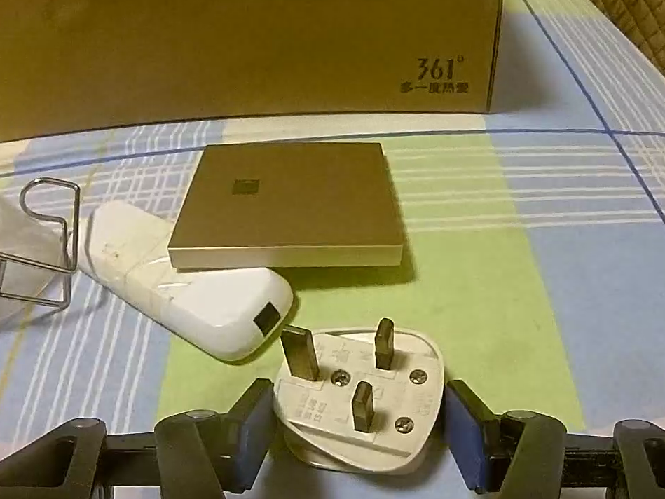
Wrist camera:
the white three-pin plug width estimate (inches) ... 1.7
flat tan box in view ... Yes.
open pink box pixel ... Not visible.
